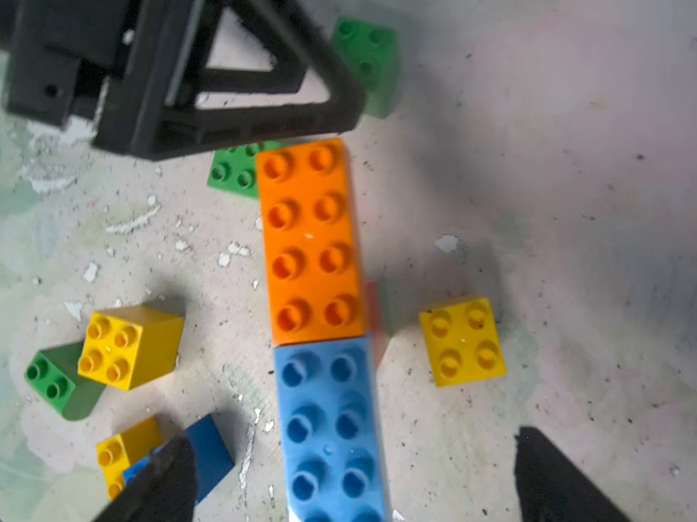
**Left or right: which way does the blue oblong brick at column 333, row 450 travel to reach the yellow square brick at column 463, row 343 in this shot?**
Right.

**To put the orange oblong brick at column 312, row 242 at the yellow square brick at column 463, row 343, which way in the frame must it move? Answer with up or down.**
Down.

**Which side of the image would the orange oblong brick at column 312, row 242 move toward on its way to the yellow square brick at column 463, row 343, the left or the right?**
Right.

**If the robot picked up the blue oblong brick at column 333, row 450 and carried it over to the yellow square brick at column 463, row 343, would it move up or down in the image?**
Up.

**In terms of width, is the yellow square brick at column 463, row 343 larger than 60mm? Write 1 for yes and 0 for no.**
0

